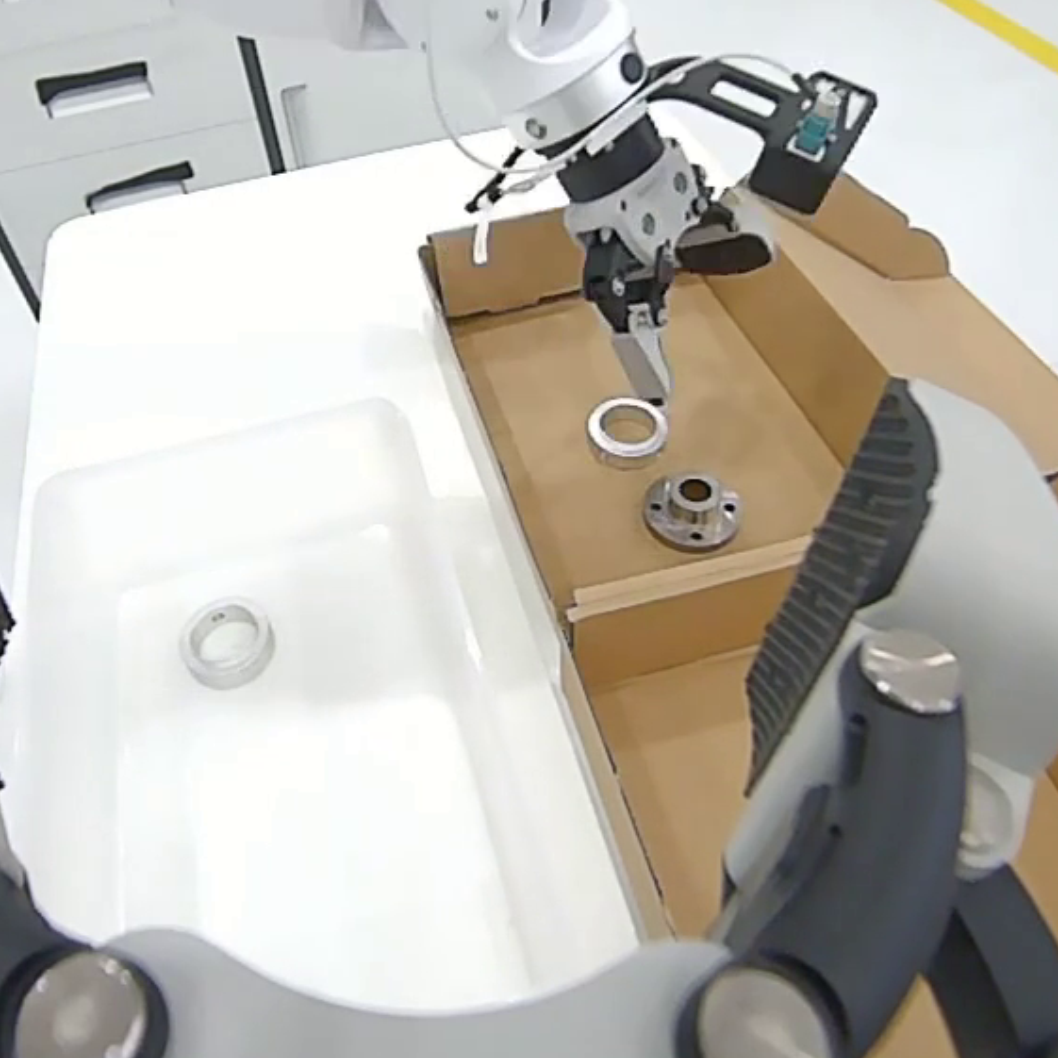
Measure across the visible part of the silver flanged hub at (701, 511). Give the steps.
True size ≈ 5.6 cm
Edges: (644, 511), (740, 511)
Size in pixels = 740 − 644 = 96 px
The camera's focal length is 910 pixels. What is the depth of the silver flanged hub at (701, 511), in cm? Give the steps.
Depth = focal length × true size / size in pixels = 910 × 5.6 / 96 = 53.1 cm
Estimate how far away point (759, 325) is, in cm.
62.5
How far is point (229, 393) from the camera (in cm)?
65.0
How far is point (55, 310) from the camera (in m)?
0.75
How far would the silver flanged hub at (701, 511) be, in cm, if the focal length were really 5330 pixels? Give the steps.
Depth = focal length × true size / size in pixels = 5330 × 5.6 / 96 = 310.9 cm
